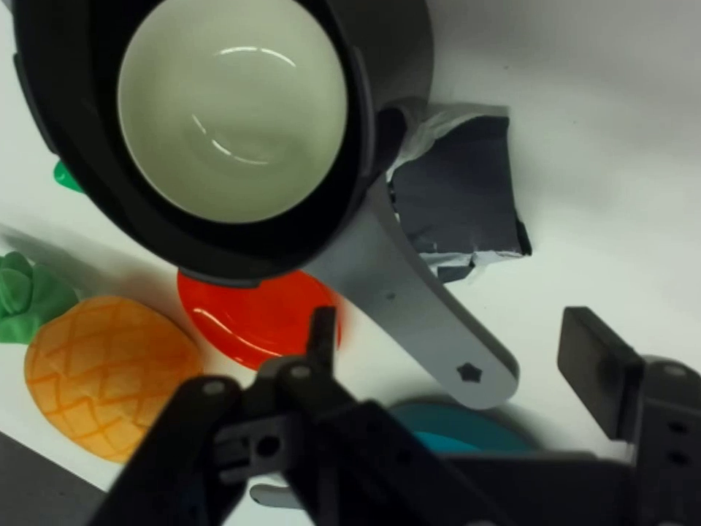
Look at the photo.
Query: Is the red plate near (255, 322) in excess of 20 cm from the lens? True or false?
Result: True.
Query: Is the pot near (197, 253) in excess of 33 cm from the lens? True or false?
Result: False.
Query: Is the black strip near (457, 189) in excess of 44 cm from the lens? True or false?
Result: False.
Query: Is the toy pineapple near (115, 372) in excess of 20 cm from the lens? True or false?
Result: True.
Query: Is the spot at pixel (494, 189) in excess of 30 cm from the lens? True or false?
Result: False.
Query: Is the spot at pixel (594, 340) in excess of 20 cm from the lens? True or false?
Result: False.
